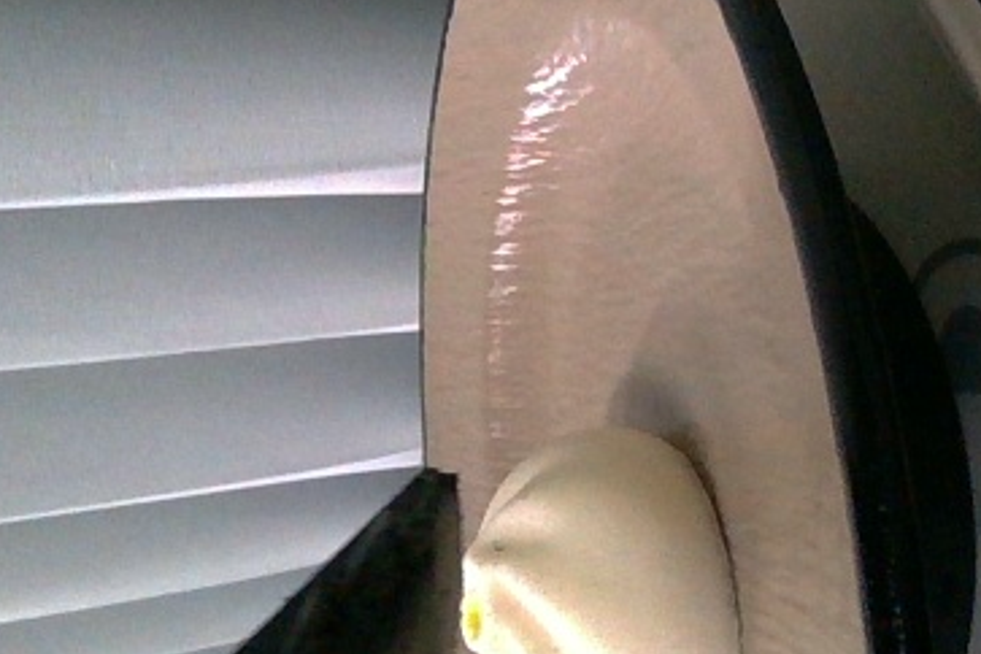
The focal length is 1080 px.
Question: Up or down, and how much, to bring the fingers in line with the tray at pixel (955, 139) in the wrist camera picture?
Answer: 1.2 centimetres up

Question: How far should you strafe to line up with the tray at pixel (955, 139)?
Answer: 3.5 centimetres right

Question: Would lining up on the plate at pixel (579, 277) mean heading right? True or false?
Answer: False

Question: From the tips of the fingers, how far forward along the approach axis is the tray at pixel (955, 139)?
Answer: 5.5 centimetres

Question: Determine the axial distance between the fingertips and the plate at pixel (579, 277).
Answer: 13.0 centimetres

